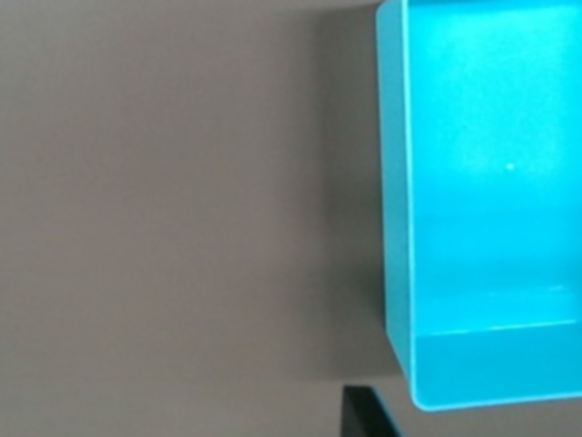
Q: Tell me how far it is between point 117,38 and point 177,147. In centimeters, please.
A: roughly 10.4 cm
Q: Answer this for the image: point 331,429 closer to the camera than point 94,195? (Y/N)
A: N
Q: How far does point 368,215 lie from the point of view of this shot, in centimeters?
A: Close to 57.8 cm.
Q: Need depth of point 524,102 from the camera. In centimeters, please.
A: It's 56.8 cm away.
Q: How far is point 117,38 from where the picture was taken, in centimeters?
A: 50.7 cm from the camera.
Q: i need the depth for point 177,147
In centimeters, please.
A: Looks like 53.8 cm.
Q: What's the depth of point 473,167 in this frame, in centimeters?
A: Estimated at 57.7 cm.
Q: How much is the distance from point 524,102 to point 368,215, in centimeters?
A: The distance is about 16.3 cm.
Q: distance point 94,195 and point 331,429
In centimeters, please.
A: approx 31.3 cm
